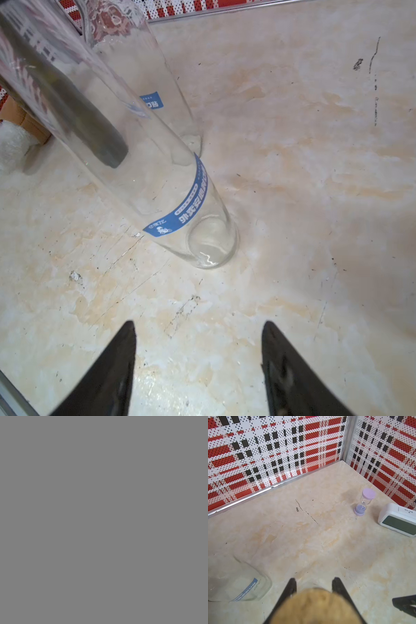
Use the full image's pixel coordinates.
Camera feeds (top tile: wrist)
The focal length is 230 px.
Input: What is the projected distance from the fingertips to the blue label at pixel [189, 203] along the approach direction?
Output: Approx. 3.9 in.
